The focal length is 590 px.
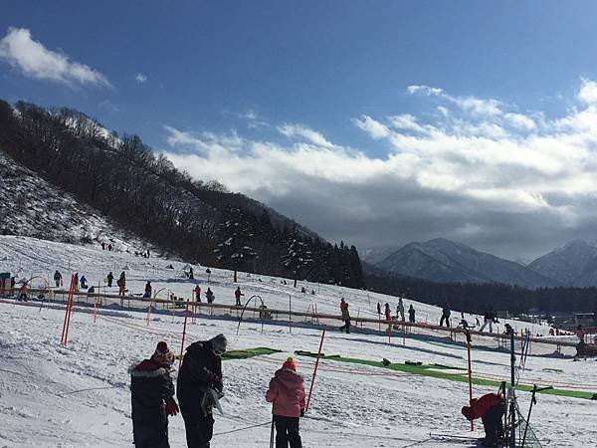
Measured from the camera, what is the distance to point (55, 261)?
48.8 metres

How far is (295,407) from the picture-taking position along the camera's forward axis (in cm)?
739

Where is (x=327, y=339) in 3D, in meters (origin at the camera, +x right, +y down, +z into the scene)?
(1.11, 4.38, 22.36)

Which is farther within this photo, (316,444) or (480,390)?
(480,390)

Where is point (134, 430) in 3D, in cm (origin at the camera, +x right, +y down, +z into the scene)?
(-180, 227, 652)

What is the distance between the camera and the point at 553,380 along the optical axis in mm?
18625

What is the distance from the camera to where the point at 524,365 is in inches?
917

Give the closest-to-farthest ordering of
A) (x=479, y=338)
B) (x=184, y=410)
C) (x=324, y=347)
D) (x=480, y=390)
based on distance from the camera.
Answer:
(x=184, y=410) → (x=480, y=390) → (x=324, y=347) → (x=479, y=338)

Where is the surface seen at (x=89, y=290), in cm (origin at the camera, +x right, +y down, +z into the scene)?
(-1269, 401, 3588)

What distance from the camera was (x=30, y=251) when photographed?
1983 inches

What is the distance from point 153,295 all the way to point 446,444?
33356 millimetres

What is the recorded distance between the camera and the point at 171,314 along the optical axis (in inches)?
1111

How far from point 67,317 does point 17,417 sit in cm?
523

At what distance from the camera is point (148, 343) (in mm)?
14766

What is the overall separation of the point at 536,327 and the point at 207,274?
128 ft

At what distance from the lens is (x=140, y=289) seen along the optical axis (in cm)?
4178

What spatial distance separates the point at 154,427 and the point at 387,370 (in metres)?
10.0

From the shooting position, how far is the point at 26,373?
10.2 meters

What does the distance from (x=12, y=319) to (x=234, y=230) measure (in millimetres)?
45611

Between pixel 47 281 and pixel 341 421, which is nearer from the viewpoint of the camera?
pixel 341 421

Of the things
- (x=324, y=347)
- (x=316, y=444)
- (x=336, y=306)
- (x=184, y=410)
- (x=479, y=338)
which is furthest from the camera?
(x=336, y=306)

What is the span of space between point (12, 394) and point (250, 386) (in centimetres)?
429

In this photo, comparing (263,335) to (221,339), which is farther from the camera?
(263,335)
